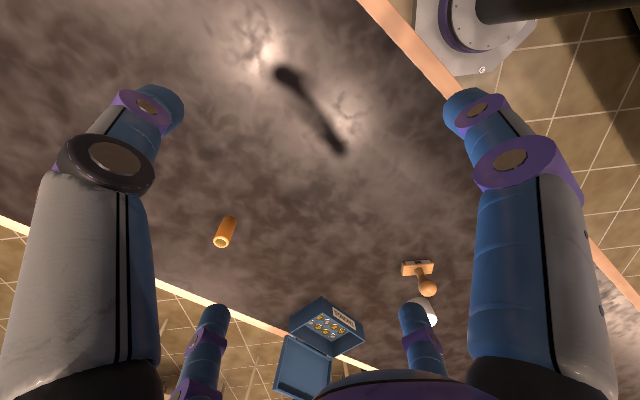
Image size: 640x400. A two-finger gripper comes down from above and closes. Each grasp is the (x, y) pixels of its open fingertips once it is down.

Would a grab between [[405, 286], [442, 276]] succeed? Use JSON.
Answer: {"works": true}

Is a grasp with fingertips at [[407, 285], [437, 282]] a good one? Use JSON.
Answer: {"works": true}

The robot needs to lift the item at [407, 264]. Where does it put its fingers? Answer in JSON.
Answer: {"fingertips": [[412, 291], [436, 267]]}

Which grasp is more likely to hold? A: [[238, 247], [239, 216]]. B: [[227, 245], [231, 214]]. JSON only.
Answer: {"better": "B", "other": "slips"}

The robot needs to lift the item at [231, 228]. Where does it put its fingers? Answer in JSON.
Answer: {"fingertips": [[212, 225], [239, 235]]}

